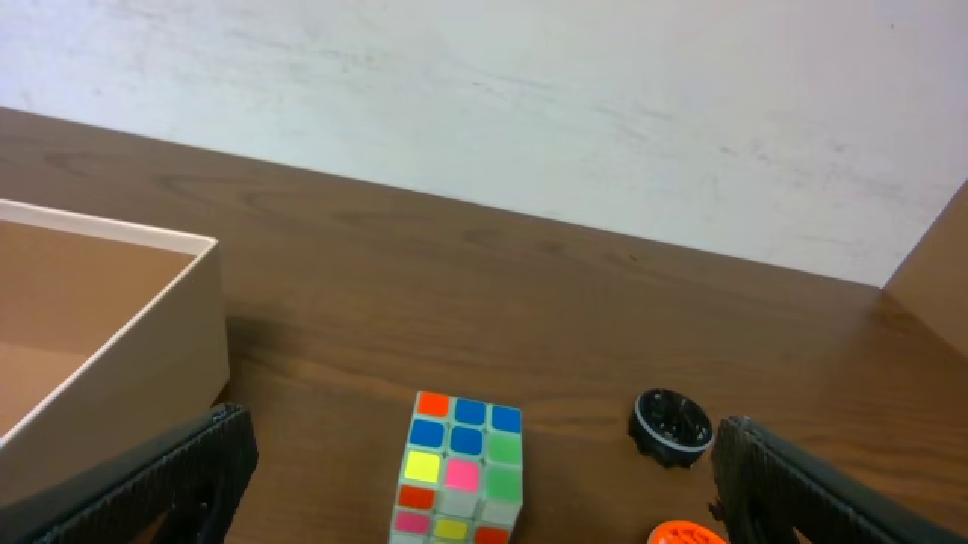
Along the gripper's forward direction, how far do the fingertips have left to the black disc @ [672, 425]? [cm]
17.9
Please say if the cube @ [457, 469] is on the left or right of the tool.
left
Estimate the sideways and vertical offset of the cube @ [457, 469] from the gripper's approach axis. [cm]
1.0 left; 10.2 down
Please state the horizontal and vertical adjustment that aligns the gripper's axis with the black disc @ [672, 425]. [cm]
12.5 right; 15.5 down
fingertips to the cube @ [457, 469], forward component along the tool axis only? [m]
0.091
